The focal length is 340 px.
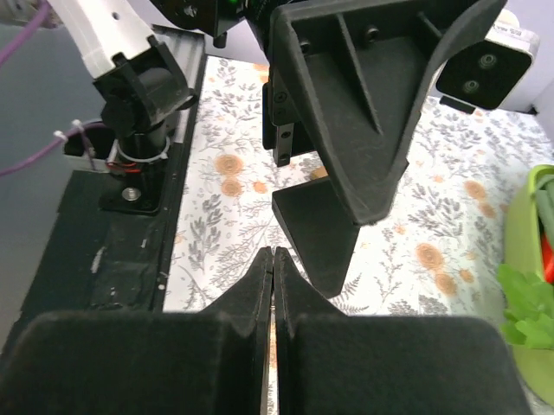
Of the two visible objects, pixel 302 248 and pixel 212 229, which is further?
pixel 212 229

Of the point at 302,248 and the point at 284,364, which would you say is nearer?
the point at 284,364

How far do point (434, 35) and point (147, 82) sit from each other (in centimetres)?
28.8

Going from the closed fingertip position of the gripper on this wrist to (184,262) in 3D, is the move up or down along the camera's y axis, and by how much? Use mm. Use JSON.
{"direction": "down", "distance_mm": 39}

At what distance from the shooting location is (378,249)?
1.479 feet

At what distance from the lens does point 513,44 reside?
18.4cm

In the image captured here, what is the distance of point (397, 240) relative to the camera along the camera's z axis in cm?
46.6

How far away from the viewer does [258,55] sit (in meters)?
0.66

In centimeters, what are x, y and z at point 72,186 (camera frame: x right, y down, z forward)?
(-25.0, -3.1, 41.1)

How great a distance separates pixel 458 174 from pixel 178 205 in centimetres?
45.8

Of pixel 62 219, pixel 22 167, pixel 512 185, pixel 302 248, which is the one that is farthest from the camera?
pixel 512 185

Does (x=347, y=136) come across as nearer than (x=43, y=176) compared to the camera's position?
Yes

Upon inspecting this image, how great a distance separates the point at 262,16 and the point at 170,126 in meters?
0.31

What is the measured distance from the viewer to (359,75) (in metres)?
0.13

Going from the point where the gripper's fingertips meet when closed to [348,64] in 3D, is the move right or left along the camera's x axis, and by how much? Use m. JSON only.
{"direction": "right", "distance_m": 0.028}

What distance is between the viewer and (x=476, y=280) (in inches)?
17.93

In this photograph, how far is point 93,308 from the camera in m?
0.34

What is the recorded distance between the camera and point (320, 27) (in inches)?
5.07

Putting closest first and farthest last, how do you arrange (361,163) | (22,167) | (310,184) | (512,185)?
(361,163) → (310,184) → (22,167) → (512,185)

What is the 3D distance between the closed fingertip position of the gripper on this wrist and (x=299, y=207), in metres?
0.07

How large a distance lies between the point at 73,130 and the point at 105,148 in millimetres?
52

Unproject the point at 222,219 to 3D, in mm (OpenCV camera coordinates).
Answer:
(-69, 10, 428)

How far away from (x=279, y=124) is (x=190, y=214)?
0.27 m

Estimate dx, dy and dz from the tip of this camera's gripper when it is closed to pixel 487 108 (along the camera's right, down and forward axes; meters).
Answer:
(0.135, -0.084, 0.064)

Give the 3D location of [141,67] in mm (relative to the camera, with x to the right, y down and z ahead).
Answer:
(-136, -145, 339)

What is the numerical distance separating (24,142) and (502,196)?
28.24 inches

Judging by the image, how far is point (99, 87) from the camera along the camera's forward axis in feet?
1.15
